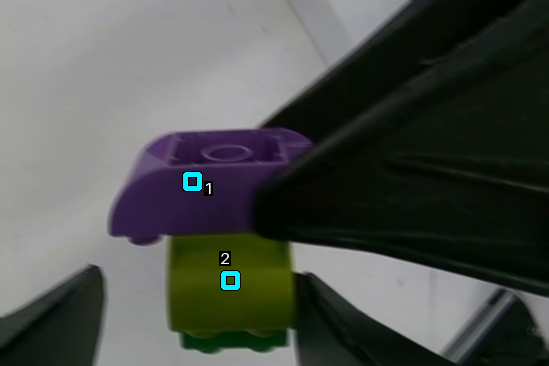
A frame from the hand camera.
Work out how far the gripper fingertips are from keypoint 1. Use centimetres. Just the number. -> 3.4
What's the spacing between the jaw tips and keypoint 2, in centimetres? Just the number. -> 2.0
